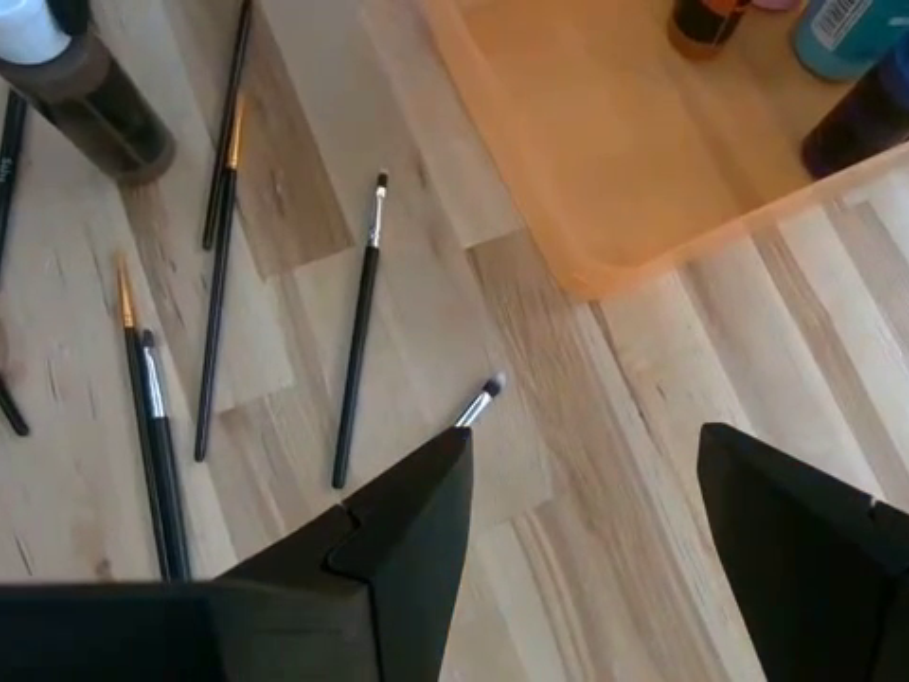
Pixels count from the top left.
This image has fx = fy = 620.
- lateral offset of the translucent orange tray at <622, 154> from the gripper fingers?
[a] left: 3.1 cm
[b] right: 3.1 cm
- [b] right: 3.1 cm
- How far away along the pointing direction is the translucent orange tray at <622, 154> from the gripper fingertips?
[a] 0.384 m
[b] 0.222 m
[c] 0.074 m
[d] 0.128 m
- [b] 0.222 m
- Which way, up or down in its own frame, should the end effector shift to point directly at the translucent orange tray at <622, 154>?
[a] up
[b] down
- [a] up
